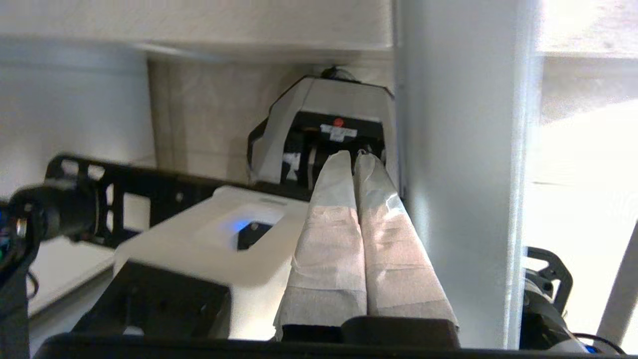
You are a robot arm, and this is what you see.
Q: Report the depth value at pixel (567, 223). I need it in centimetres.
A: 107.4 centimetres
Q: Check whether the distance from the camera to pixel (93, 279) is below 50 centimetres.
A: no
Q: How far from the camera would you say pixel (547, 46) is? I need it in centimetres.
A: 31.0 centimetres
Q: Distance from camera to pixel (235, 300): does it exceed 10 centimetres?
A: yes
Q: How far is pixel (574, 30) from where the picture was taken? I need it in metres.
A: 0.305 metres
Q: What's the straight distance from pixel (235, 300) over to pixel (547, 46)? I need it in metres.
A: 0.366 metres
